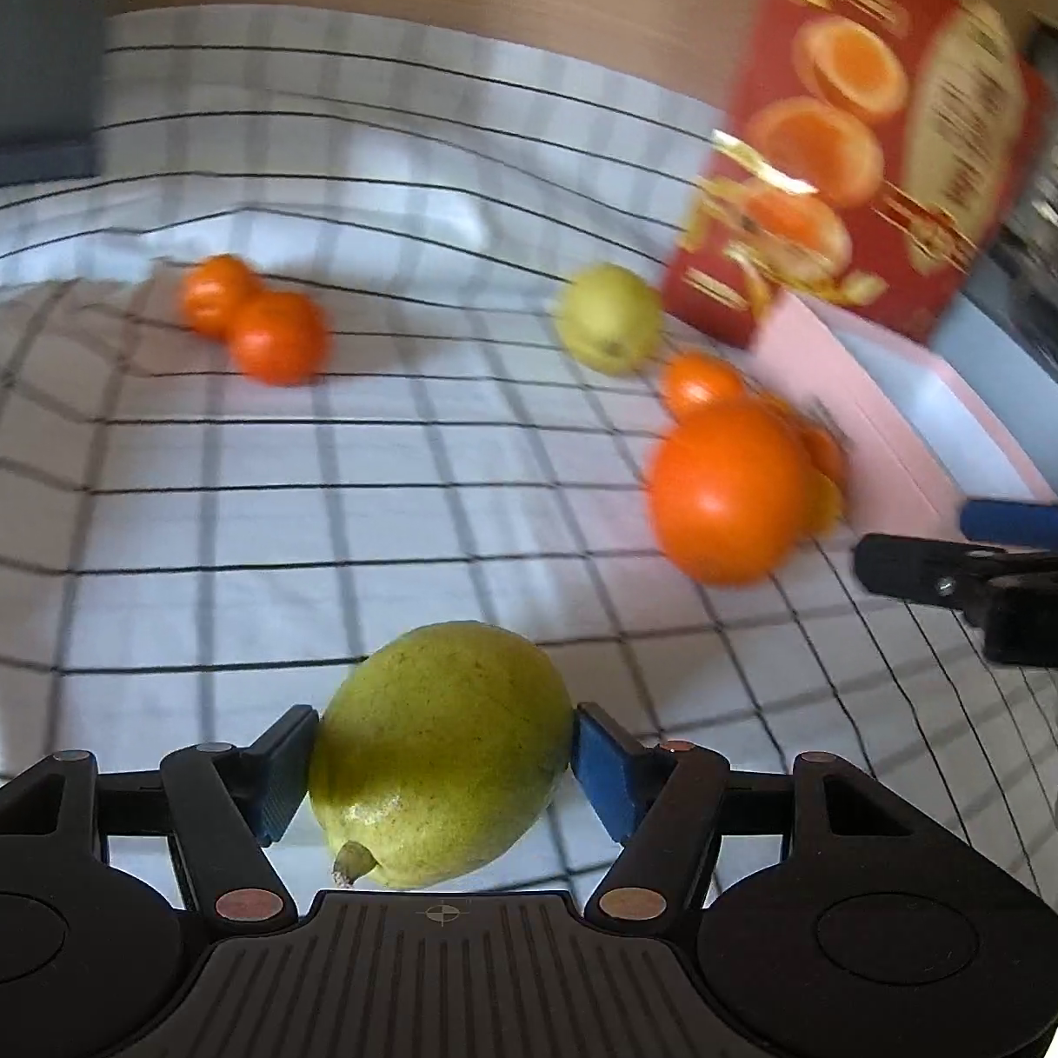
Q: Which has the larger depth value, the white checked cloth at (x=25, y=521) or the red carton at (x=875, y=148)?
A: The red carton
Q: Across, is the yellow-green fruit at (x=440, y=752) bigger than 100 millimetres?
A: No
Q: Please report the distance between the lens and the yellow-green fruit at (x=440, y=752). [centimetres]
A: 11.4 centimetres
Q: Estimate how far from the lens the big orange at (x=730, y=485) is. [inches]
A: 8.4 inches
